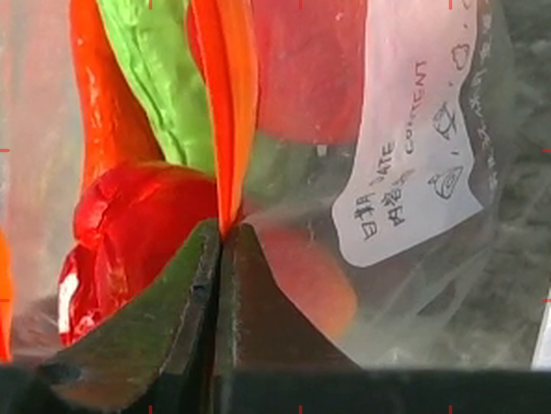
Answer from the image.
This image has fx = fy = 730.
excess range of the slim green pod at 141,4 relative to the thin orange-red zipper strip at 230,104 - 1.8 in
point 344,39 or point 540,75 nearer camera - point 344,39
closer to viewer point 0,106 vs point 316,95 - point 316,95
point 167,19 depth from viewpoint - 7.2 in
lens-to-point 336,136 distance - 7.1 in
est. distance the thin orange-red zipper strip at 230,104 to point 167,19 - 2.3 in
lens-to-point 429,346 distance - 13.0 in
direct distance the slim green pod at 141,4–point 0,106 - 2.1 in
